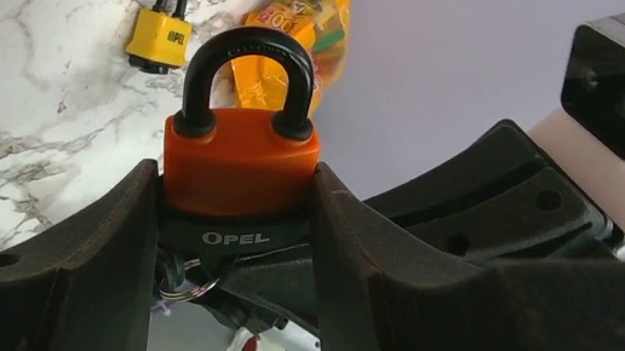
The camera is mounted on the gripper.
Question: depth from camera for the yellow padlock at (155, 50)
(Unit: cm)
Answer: 33.6 cm

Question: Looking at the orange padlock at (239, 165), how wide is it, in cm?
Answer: 4.1 cm

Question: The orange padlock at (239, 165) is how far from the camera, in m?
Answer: 0.123 m

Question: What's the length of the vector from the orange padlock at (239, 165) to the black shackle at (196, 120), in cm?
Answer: 1.6 cm

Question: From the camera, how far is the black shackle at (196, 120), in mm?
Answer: 124 mm

